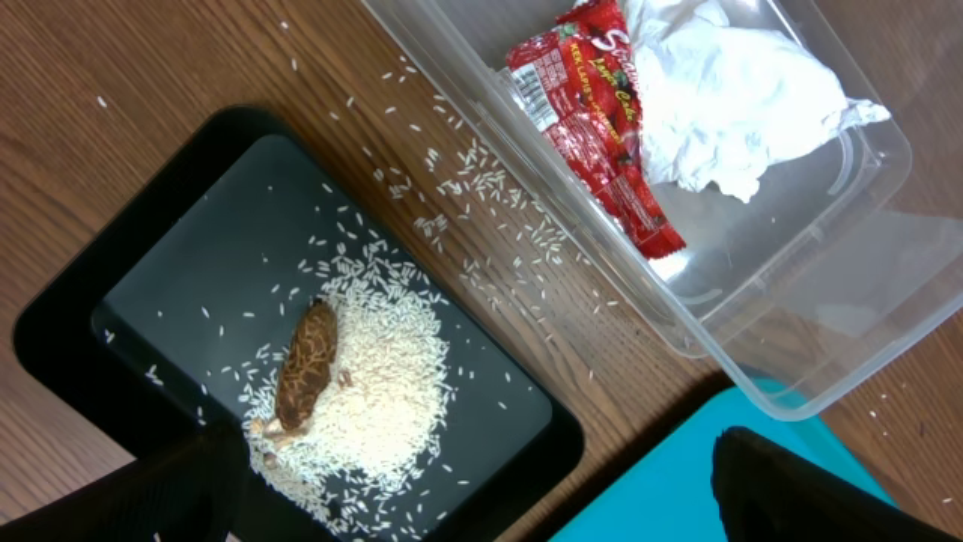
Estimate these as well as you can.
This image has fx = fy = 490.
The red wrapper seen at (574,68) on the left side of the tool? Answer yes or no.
No

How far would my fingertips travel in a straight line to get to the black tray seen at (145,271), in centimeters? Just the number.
27.3

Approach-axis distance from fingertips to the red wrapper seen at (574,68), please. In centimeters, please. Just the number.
19.5

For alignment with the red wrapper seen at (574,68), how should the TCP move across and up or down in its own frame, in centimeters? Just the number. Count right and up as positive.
[4.5, 5.7]

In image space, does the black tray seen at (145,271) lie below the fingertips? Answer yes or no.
No

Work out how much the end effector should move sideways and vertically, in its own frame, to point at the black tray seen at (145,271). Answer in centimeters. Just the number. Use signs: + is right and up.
[-19.7, -5.1]

